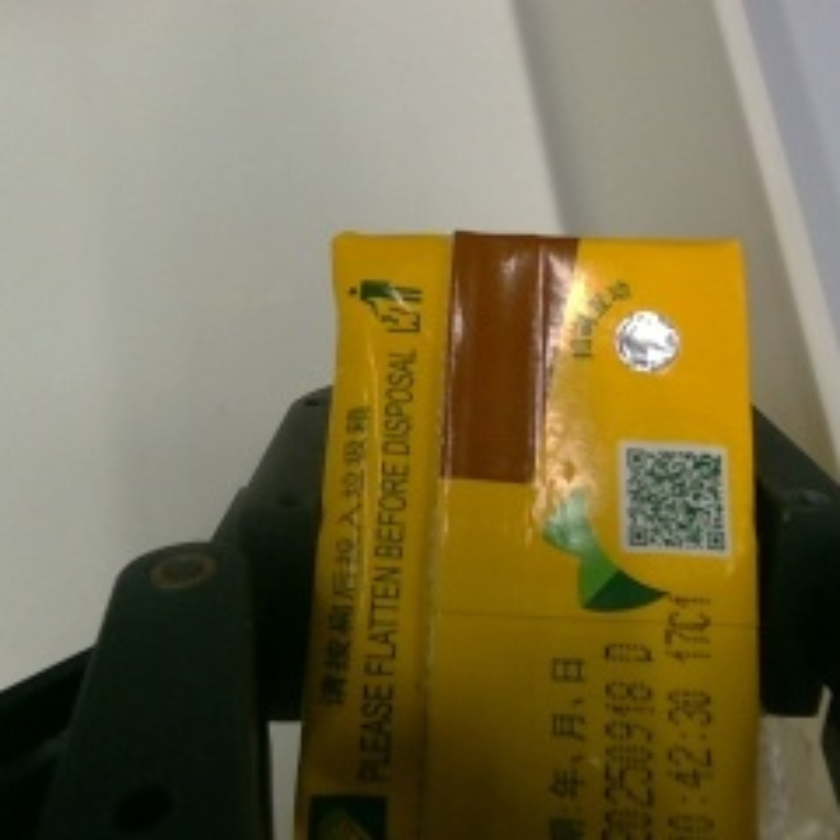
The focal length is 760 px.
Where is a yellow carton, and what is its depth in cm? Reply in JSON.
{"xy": [551, 712], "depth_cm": 7.1}
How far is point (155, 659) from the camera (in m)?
0.060
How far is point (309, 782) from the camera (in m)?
0.071
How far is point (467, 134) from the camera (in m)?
0.208
